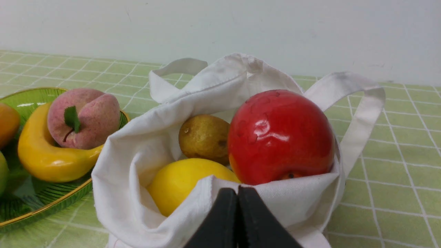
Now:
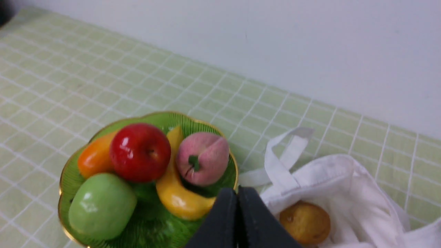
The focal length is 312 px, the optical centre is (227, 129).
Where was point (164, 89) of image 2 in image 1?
[39, 83]
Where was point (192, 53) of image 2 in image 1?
[72, 48]
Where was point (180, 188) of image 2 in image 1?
[51, 148]
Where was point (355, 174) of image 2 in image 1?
[248, 75]
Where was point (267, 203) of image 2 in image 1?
[153, 113]
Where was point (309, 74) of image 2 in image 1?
[198, 39]
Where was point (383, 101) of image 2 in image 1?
[273, 50]
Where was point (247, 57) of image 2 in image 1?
[132, 36]
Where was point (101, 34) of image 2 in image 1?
out of view
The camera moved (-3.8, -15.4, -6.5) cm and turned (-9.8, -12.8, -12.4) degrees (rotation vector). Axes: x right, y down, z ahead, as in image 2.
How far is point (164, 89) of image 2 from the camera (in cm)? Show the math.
Same point in image 1: (39, 83)
Lens distortion: small
With the camera's turn undone = (39, 83) rotated by (9.8, 12.8, 12.4) degrees = (136, 3)
Parallax in y = 3 - 89 = -86 px
Pixels from centre = 3 - 129 = -126 px
Depth = (focal length * move down - pixels from centre * move ahead) / parallax = (312 * (-15.4) - (-126) * (-6.5)) / (-86) = (-4804.8 - 819) / (-86) = -5623.8 / (-86) = 65.4 cm
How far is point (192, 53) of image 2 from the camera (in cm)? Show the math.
Same point in image 1: (72, 48)
Lens distortion: small
With the camera's turn undone = (72, 48) rotated by (9.8, 12.8, 12.4) degrees = (170, -28)
Parallax in y = -28 - 53 = -81 px
Pixels from centre = -28 - 129 = -157 px
Depth = (focal length * move down - pixels from centre * move ahead) / parallax = (312 * (-15.4) - (-157) * (-6.5)) / (-81) = (-4804.8 - 1020.5) / (-81) = -5825.3 / (-81) = 71.9 cm
